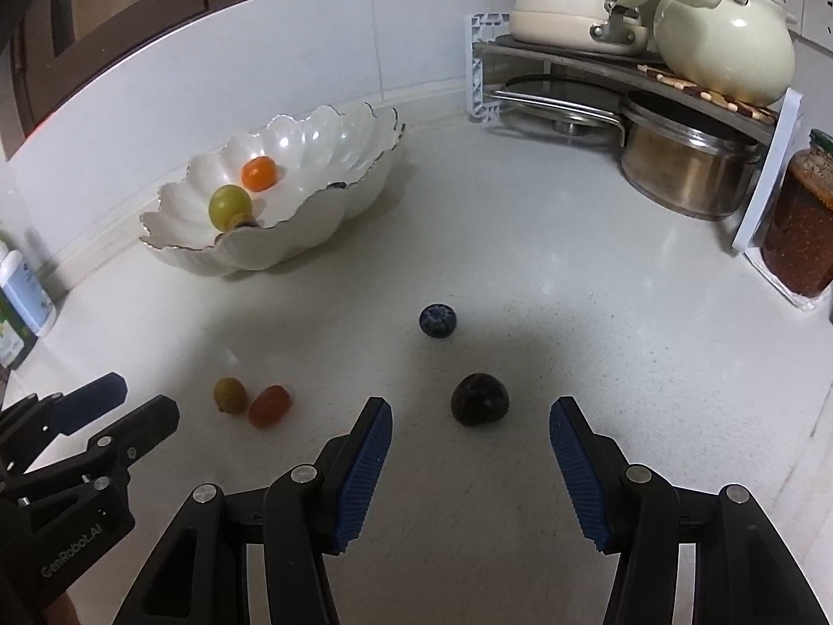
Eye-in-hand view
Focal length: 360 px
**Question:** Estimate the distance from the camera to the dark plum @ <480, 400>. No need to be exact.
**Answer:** 169 millimeters

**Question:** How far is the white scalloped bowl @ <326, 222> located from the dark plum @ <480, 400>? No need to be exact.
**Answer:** 171 millimeters

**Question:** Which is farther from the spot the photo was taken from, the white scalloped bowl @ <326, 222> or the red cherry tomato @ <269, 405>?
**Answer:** the white scalloped bowl

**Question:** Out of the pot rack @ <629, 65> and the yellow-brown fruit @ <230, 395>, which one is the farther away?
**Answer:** the pot rack

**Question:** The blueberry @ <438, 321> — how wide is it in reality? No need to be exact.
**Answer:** 23 millimeters

